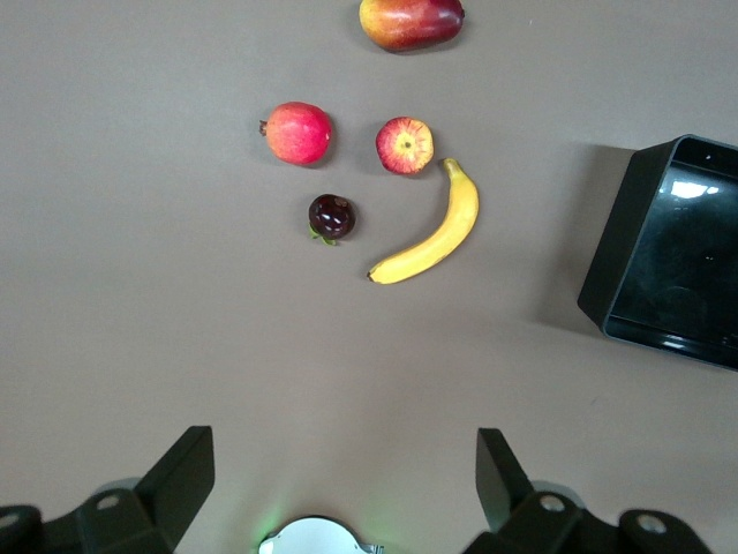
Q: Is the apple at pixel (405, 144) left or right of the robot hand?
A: right
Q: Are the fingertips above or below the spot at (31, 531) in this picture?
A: above
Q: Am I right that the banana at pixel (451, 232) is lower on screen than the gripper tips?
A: no
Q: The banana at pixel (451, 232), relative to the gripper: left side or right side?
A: right
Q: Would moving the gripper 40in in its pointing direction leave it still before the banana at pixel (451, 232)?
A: no
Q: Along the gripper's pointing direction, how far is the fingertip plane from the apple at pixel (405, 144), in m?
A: 0.385m
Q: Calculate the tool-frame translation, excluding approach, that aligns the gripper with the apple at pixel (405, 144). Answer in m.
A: right by 0.048m; up by 0.192m
